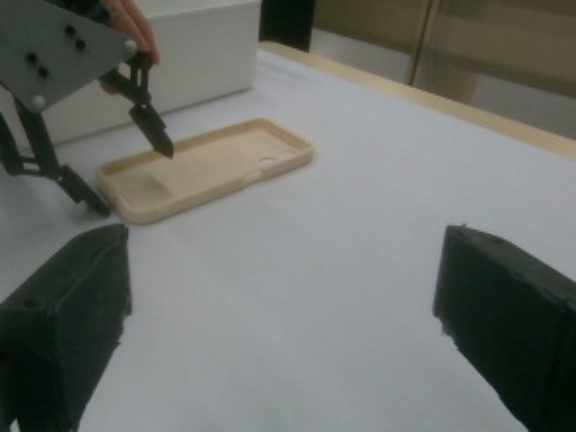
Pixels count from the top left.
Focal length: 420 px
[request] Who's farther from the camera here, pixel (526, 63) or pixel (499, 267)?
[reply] Pixel (526, 63)
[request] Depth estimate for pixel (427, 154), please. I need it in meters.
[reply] 0.390 meters
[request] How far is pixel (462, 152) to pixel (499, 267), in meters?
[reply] 0.339 meters
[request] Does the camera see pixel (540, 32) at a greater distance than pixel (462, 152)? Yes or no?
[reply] Yes
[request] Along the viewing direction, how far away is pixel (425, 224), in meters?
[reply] 0.306 meters
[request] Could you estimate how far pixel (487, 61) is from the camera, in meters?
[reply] 1.602 meters
